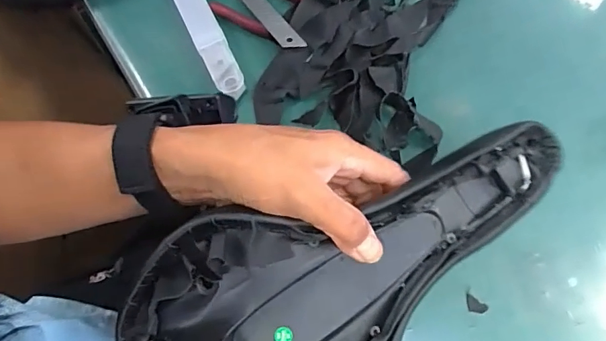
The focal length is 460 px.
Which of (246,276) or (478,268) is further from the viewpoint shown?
(478,268)

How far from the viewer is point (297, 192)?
9.59 inches

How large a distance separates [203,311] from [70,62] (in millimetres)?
406

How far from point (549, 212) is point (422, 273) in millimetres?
128

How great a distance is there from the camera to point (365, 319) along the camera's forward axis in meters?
0.264

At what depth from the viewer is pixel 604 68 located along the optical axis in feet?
1.175

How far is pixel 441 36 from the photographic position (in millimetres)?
380

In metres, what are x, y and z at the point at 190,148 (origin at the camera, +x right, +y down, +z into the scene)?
(-0.059, -0.013, 0.254)

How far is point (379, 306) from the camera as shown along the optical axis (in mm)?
264

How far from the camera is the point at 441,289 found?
310mm

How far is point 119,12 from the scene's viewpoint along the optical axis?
16.72 inches

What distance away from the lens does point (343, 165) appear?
269mm

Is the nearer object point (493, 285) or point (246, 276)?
point (246, 276)

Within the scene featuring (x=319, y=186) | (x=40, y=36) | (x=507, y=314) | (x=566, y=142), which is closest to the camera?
(x=319, y=186)

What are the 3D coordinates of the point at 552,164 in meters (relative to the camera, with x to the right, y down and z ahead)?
(0.148, -0.004, 0.264)

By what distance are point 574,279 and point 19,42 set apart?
22.58 inches

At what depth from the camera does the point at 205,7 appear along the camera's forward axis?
0.404 meters

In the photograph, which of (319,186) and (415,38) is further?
(415,38)

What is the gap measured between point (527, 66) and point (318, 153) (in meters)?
0.224

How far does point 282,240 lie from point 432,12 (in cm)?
24.9

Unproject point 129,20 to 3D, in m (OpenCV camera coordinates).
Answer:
(-0.153, -0.135, 0.422)

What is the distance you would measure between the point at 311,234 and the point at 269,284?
36 mm

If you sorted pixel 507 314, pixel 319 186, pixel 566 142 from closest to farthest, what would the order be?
1. pixel 319 186
2. pixel 507 314
3. pixel 566 142
